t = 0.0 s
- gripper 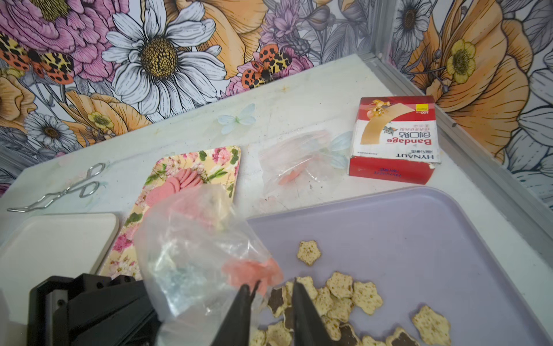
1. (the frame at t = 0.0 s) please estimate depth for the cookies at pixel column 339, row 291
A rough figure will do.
215 millimeters
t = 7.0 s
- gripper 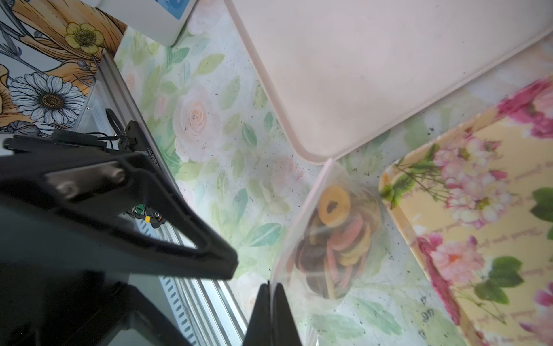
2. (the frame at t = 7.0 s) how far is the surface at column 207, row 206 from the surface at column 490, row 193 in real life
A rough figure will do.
306 millimeters
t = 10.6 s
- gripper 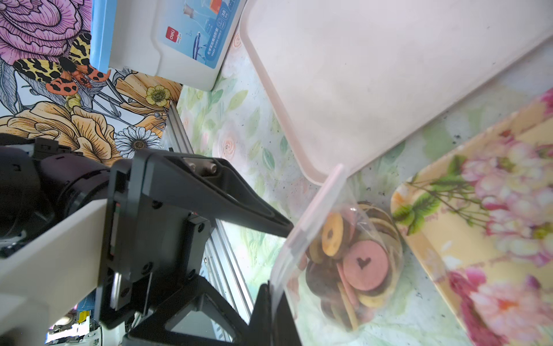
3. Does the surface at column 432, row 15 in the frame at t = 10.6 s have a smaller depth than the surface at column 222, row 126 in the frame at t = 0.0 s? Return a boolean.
true
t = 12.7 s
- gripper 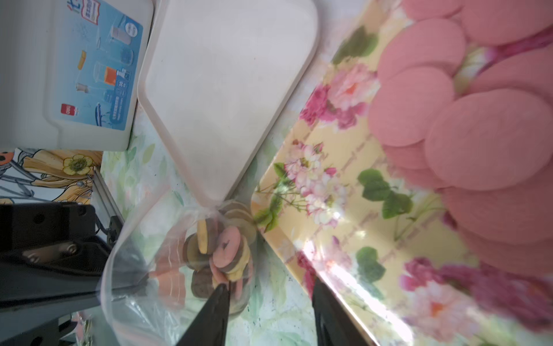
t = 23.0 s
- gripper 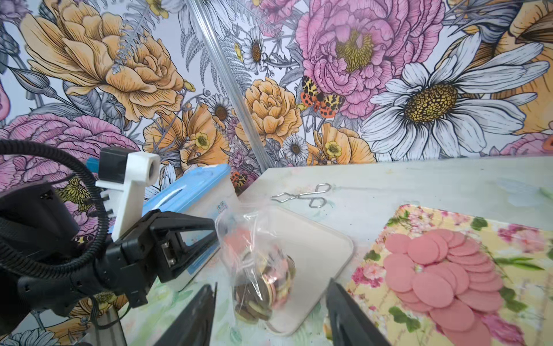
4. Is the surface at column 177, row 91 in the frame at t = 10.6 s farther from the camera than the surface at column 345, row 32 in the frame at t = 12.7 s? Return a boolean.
true
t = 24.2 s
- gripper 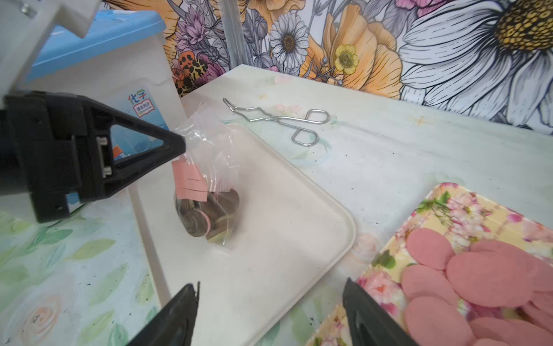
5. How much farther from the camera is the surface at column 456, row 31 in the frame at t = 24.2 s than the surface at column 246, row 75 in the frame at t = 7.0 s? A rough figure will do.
53 millimeters
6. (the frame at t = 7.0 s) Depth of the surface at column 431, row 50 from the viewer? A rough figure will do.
170 millimeters
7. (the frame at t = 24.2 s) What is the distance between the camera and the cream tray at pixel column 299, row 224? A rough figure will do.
243 millimeters
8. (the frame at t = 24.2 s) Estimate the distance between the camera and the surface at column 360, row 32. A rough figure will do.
402 millimeters
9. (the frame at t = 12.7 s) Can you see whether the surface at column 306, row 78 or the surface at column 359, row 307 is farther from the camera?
the surface at column 306, row 78
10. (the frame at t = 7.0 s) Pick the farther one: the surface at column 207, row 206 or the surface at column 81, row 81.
the surface at column 81, row 81
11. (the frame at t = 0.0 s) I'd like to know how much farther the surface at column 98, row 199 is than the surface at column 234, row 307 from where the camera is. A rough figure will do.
358 millimeters
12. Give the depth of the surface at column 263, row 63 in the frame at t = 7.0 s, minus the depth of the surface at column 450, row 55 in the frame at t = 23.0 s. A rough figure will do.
-165 millimeters
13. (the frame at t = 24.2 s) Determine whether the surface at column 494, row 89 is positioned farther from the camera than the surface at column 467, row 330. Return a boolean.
true
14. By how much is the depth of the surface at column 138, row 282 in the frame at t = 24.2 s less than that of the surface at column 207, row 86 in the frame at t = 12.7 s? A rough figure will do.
40 millimeters
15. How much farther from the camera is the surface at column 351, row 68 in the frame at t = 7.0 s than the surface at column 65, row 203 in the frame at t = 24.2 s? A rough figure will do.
76 millimeters
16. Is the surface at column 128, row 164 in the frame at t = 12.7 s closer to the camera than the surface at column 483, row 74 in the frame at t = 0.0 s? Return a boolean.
false
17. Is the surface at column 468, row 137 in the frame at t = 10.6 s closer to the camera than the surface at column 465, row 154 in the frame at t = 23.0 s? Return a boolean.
true
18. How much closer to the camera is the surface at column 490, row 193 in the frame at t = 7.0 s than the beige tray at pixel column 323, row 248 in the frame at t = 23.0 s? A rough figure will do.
257 millimeters
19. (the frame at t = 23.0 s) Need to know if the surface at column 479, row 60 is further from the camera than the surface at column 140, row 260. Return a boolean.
true
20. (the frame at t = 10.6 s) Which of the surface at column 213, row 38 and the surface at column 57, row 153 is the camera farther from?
the surface at column 213, row 38
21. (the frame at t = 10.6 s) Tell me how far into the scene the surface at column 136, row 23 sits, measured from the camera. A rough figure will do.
265 millimeters
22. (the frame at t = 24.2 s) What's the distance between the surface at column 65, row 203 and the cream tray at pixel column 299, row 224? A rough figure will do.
209 millimeters
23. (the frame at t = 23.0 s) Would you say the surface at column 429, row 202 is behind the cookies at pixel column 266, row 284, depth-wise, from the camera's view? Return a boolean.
true
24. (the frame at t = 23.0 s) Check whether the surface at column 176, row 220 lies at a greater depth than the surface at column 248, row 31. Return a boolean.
false
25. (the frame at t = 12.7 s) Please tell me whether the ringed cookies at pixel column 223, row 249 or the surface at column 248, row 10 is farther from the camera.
the surface at column 248, row 10
